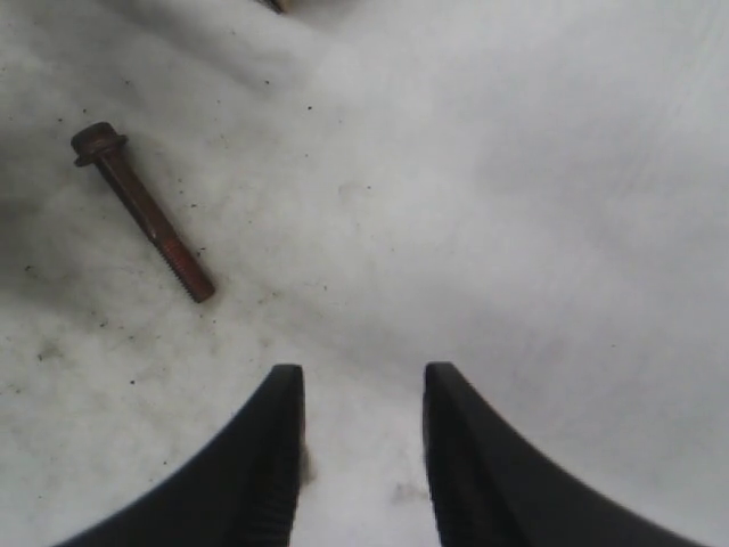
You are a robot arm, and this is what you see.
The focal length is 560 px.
Distance (the spot at pixel (x=620, y=231), the rusty red bolt @ (x=142, y=210)): 7 in.
camera-to-rusty red bolt @ (x=142, y=210) distance: 8 in.
depth order the spot at pixel (x=285, y=426) vs the spot at pixel (x=154, y=207) - farther: The spot at pixel (x=154, y=207).
the spot at pixel (x=620, y=231) camera depth: 9 in.
depth at the spot at pixel (x=443, y=42): 8 in.
depth reading for the spot at pixel (x=346, y=106): 9 in.
the spot at pixel (x=147, y=174) ↔ the spot at pixel (x=443, y=42) distance: 5 in.
the spot at pixel (x=147, y=174) camera range: 9 in.
